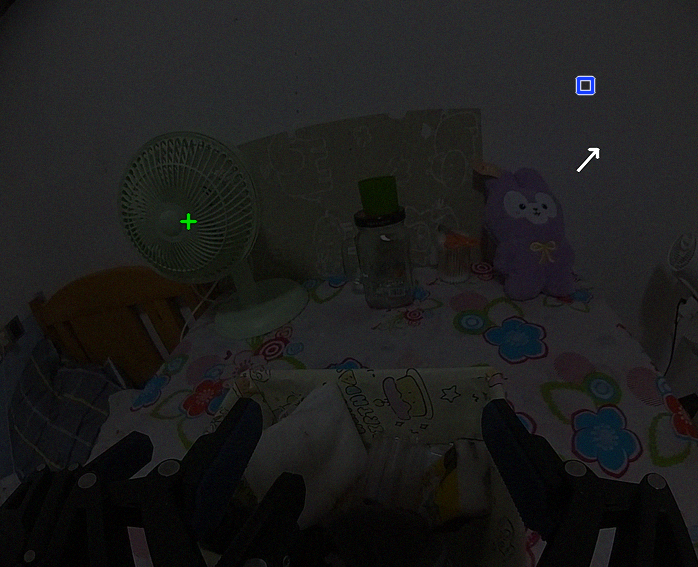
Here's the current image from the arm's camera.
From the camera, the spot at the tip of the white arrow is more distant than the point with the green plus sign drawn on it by 7.2 cm.
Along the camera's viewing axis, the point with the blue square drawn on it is 36.6 cm out.
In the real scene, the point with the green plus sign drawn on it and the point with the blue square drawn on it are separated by 67.1 cm, point to point.
